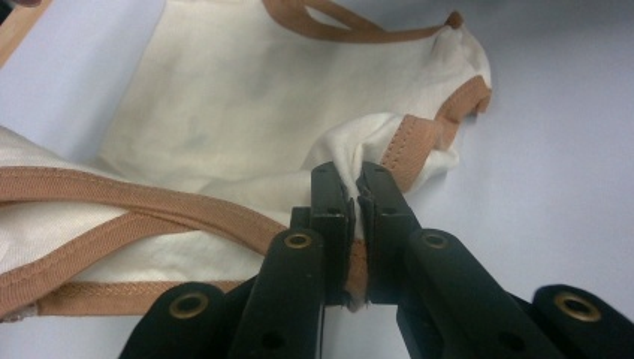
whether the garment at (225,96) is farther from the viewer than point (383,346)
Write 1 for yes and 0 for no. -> 1
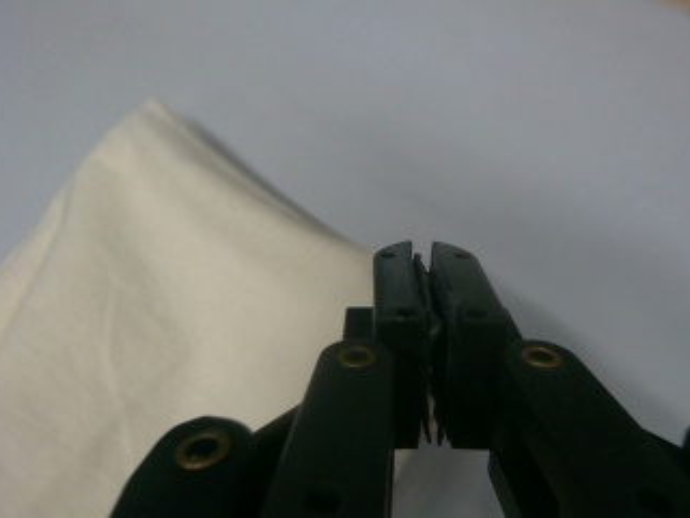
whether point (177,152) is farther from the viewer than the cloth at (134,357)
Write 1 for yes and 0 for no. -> 1
